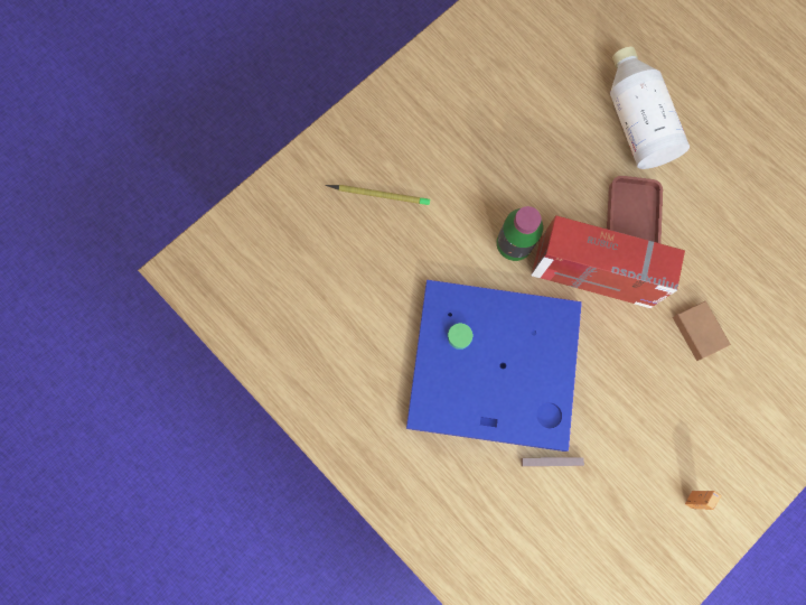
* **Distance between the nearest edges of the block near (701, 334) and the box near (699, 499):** 16cm
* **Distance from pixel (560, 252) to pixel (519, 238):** 5cm
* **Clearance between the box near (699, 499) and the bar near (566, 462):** 13cm
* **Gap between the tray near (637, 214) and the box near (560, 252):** 1cm
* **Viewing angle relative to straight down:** 14°
